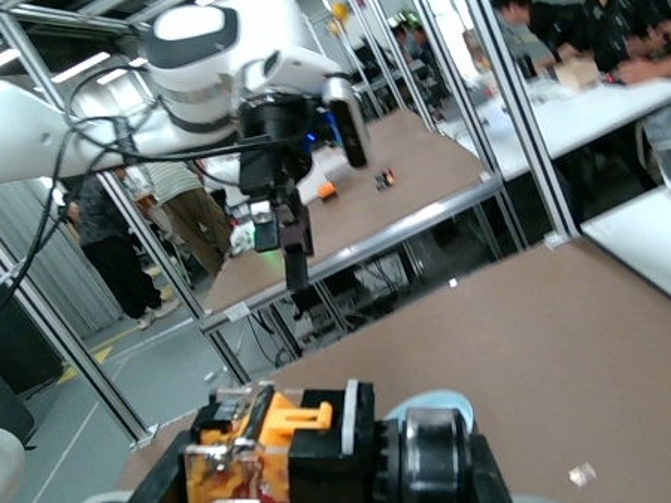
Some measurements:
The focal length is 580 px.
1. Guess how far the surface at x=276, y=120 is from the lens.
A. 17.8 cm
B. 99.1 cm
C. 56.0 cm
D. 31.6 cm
C. 56.0 cm
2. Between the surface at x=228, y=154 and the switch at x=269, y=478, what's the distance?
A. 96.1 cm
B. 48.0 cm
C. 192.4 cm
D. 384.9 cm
B. 48.0 cm
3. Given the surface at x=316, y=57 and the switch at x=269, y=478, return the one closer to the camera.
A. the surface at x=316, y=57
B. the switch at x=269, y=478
B. the switch at x=269, y=478
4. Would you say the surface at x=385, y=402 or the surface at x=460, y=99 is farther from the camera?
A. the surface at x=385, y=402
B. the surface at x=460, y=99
B. the surface at x=460, y=99
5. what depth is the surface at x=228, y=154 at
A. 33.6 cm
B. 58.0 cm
B. 58.0 cm
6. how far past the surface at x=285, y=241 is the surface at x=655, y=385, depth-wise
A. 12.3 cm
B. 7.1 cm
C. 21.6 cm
C. 21.6 cm
